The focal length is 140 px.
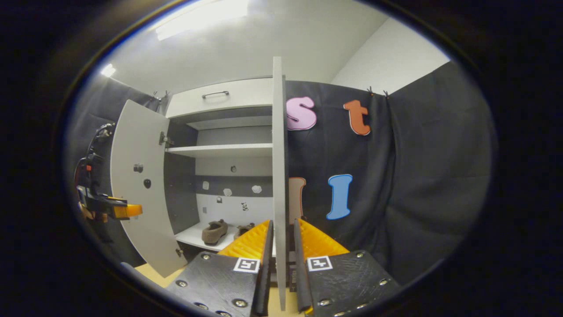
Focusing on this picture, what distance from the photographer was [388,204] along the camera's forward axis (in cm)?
73.2

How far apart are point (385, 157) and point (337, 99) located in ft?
1.679

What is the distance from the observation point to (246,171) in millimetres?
710

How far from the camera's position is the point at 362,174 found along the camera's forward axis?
71.6cm

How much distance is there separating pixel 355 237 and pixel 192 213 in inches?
39.94

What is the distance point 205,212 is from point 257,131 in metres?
0.602

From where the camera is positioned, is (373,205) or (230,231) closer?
(230,231)

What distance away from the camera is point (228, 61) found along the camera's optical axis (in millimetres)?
1260

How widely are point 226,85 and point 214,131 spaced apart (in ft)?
1.130

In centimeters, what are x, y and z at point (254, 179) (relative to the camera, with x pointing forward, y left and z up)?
(70.5, 14.3, -10.0)

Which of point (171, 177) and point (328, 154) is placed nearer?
point (171, 177)

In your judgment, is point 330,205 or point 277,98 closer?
point 277,98

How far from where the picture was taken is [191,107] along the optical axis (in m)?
0.451

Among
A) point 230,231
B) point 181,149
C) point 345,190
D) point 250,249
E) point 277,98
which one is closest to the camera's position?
point 250,249

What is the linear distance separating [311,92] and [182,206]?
3.371 feet

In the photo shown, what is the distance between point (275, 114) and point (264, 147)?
0.928 feet

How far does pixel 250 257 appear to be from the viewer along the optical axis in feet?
0.248

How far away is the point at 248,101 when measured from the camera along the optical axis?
1.491 feet

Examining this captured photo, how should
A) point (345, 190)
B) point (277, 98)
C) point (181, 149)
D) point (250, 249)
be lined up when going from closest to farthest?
point (250, 249), point (277, 98), point (181, 149), point (345, 190)

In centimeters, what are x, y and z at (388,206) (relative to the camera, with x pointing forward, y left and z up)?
(72.7, -71.9, -34.5)

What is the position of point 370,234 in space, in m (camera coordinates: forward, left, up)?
(0.737, -0.618, -0.573)

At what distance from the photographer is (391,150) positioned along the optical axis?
742 millimetres

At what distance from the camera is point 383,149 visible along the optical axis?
2.362 feet
